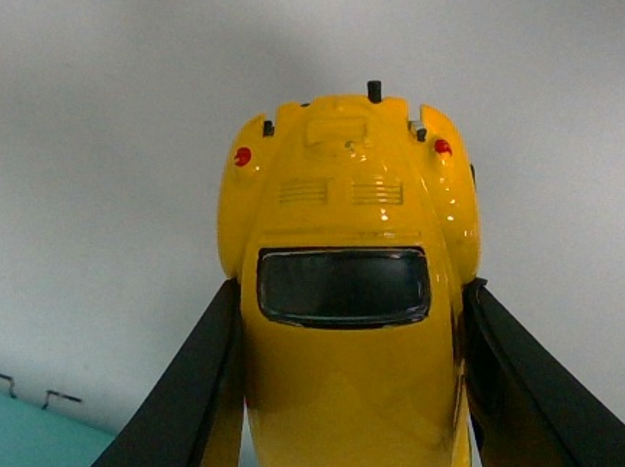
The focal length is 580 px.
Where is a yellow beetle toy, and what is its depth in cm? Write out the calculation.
Position in the image: (347, 319)
Endpoints: (241, 294), (461, 294)
Size in the image = 461 - 241 = 220 px
Physical size: about 3.3 cm
Depth = focal length * physical size / size in the image = 580 * 3.3 / 220 = 8.7 cm
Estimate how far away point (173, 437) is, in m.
0.07
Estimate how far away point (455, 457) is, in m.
0.09
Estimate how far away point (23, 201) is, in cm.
22.3
